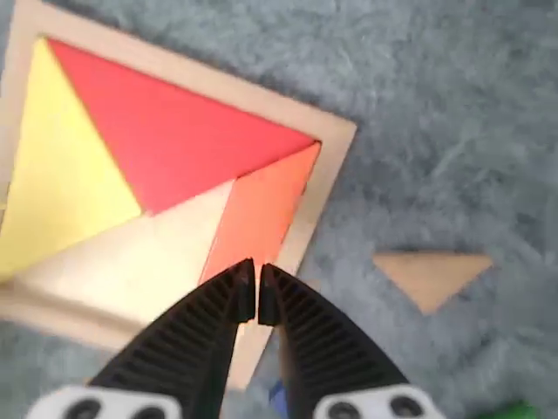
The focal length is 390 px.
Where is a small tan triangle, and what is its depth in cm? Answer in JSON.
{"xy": [432, 275], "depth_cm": 15.7}
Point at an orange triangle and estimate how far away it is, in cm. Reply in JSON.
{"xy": [262, 210], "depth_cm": 15.0}
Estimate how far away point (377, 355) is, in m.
0.088
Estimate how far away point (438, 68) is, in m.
0.144
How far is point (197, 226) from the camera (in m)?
0.157
